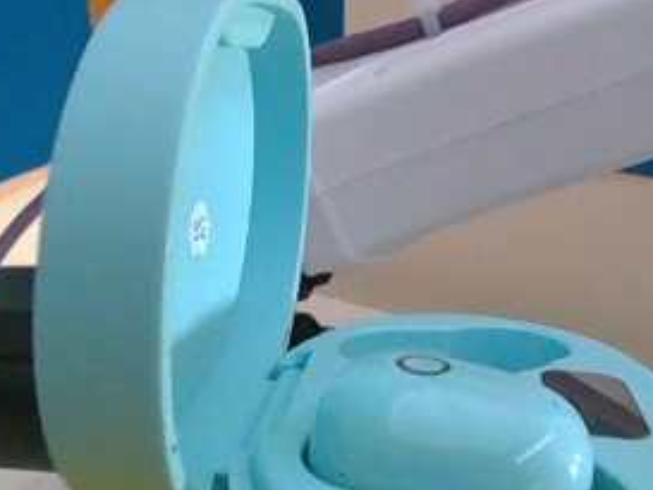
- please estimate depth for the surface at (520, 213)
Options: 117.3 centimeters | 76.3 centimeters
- 76.3 centimeters
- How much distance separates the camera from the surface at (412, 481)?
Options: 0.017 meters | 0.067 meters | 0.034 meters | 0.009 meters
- 0.067 meters
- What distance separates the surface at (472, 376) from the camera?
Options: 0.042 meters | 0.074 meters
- 0.074 meters
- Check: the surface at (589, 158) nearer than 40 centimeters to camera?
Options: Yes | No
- Yes
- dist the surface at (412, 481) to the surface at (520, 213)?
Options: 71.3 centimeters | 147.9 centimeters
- 71.3 centimeters
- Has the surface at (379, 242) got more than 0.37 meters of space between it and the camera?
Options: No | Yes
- No
